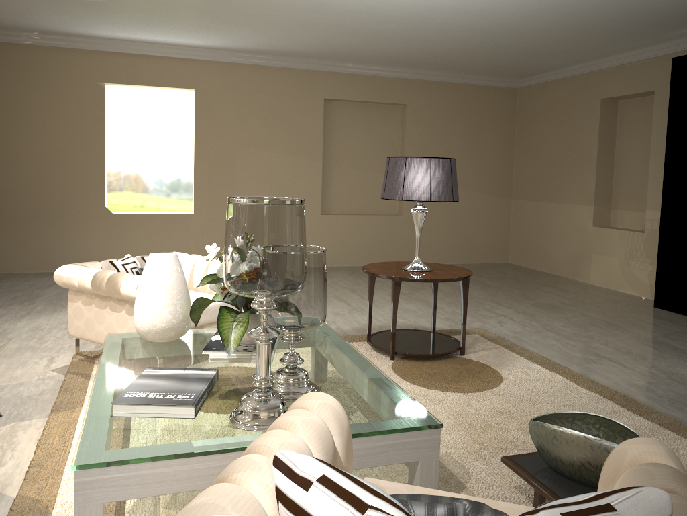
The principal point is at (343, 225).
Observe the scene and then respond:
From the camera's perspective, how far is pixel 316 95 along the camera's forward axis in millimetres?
6772

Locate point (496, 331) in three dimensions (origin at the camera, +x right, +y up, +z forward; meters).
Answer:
(1.09, -0.75, 4.22)

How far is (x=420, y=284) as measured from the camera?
5992 mm

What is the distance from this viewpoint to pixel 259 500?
1.01 metres

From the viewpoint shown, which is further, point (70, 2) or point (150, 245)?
point (150, 245)

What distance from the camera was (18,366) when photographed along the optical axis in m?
3.19

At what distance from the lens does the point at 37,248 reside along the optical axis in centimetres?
602

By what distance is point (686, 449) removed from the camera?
2384 mm

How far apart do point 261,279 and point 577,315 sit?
12.5 ft

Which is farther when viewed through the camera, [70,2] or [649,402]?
[70,2]

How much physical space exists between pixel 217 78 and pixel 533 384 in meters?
4.73

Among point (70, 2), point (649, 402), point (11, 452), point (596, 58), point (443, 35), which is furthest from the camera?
point (596, 58)

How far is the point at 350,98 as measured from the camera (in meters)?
6.90

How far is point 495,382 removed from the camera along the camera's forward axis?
123 inches

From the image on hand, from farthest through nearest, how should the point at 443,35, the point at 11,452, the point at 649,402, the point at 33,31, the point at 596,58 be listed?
the point at 596,58, the point at 33,31, the point at 443,35, the point at 649,402, the point at 11,452

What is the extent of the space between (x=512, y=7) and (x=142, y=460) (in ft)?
13.1

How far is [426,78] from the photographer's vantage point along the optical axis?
7.14 meters

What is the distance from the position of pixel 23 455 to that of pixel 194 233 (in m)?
4.38

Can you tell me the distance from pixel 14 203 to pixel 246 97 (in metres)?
2.59

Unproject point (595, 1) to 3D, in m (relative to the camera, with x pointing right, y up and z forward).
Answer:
(1.80, 1.61, 4.25)

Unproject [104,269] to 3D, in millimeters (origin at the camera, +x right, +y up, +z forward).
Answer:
(-1274, -229, 3164)

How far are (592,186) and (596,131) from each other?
22.8 inches

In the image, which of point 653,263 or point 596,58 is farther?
point 596,58
